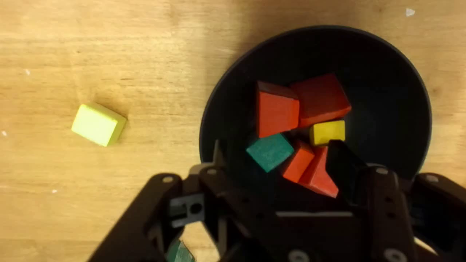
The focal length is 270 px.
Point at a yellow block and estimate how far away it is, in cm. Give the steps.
Location: (95, 125)
Edge pixels: (89, 140), (106, 107)
Size in the image = √((106 − 89)² + (140 − 107)²) = 37 px
Real size ≈ 3.3 cm
Distance = focal length × real size / size in the image = 270 × 3.3 / 37 = 24.1 cm
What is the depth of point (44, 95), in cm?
25.9
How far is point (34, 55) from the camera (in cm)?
24.7
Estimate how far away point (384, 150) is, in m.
0.23
